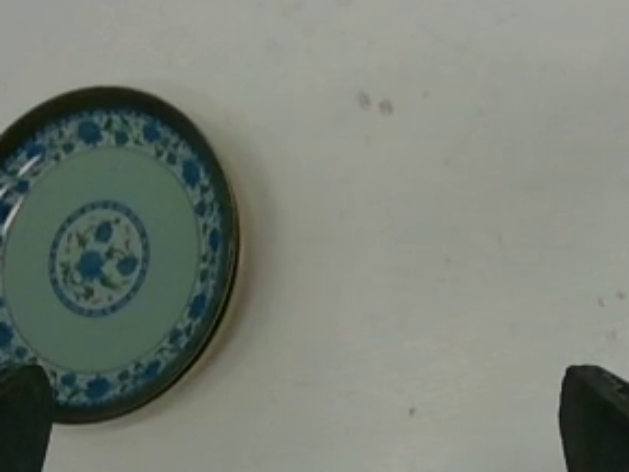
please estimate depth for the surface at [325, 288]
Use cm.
36.6 cm
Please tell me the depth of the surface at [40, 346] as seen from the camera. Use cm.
39.8 cm
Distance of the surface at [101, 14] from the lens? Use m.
0.437 m
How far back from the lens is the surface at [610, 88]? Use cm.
34.2 cm
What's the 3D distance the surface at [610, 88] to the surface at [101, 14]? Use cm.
25.0 cm
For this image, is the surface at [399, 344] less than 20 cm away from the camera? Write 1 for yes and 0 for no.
0
